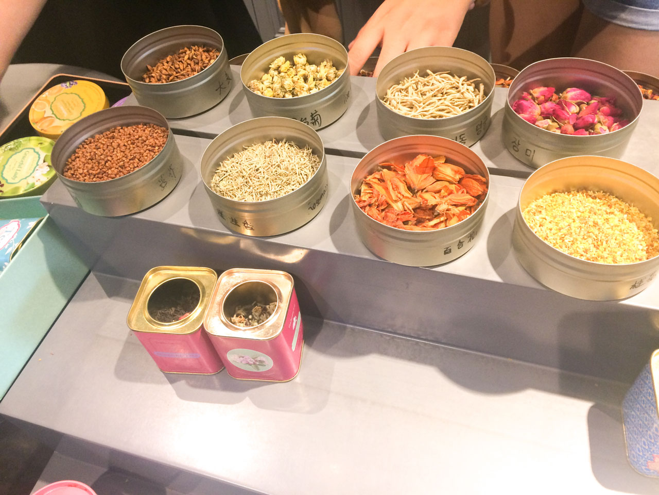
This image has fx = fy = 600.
What's the camera depth reading for the point at (530, 132)?
=> 520 millimeters.
So how far is the silver tin rim at (445, 125) from the point at (412, 422)?
=> 270 millimeters.
Depth of the round metal tea tin at (562, 79) from the viewer?
=> 569 millimeters.
From the camera, how far is the silver tin rim at (445, 125)?
=> 535 millimeters.
Tell me the distance between the camera and the point at (519, 363).
=> 571 millimeters.
